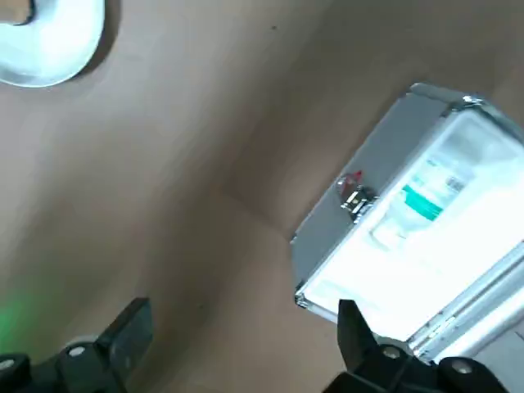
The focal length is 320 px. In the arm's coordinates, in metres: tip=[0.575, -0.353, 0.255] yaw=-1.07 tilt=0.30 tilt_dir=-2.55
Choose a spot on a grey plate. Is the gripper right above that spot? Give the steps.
Grey plate: pixel (44, 52)
Where the gripper would land: (254, 156)
Gap right in the picture ≈ -0.221 m
Gap up in the picture ≈ 0.117 m
Picture right, in the arm's axes = (cos(yaw), sin(yaw)) = (cos(-1.07), sin(-1.07)) = (0.480, -0.877)
Picture up, in the arm's axes = (-sin(yaw), cos(yaw)) = (0.877, 0.480)
Move = gap right × picture right + gap up × picture up = -0.221 × (0.480, -0.877) + 0.117 × (0.877, 0.480) = (-0.003, 0.250) m
Target = tip + move = (0.575, -0.353) + (-0.003, 0.250) = (0.572, -0.103) m
Length of the move = √((-0.003)² + 0.250²) = 0.250 m
Lined up (within 0.02 m)? 0.250 ≥ 0.02, so no
